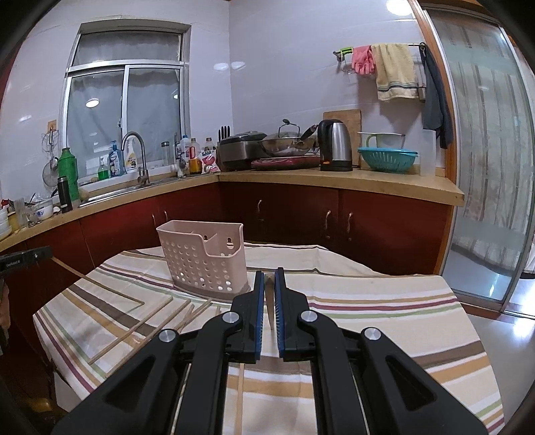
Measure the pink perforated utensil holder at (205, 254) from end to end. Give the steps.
Actual size ≈ 15.7 cm
Opposite edges: (199, 221), (207, 297)
Apparent size = √((207 - 199)² + (297 - 221)²) = 76 px
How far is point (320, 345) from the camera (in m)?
0.063
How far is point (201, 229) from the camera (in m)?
0.412
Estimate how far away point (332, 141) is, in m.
0.768
